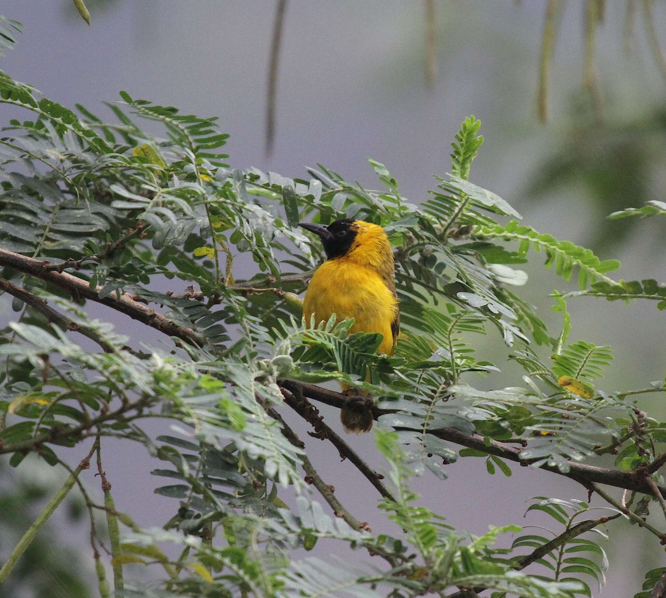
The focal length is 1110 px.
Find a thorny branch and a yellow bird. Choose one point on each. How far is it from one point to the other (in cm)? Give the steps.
Thorny branch: at (334, 438), depth ≈ 50.7 cm
Yellow bird: at (355, 291), depth ≈ 67.6 cm
Gap across the image ≈ 7.0 cm
Depth gap = 67.6 − 50.7 = 16.9 cm
Total distance = √(gap across the image² + depth gap²) = √(7.0² + 16.9²) = 18.3 cm
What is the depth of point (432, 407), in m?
0.479
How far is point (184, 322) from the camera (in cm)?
50.7
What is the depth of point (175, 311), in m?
0.515
